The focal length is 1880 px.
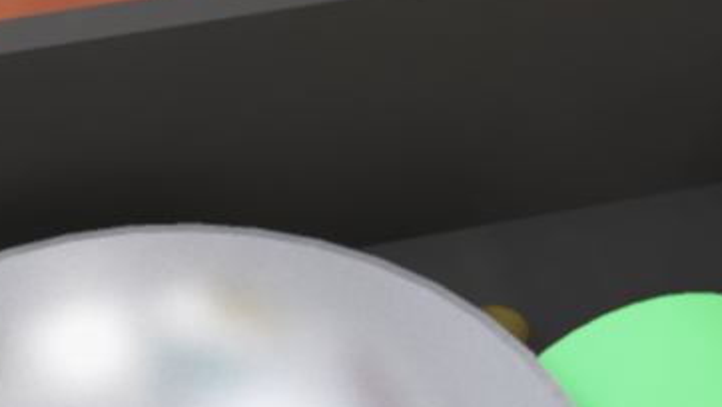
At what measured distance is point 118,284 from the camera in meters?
0.451

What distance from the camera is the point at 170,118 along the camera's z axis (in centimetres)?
49.1

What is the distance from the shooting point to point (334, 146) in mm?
523

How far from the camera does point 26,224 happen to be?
511mm

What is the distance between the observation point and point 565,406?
0.404 metres

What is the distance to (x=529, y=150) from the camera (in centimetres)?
55.3
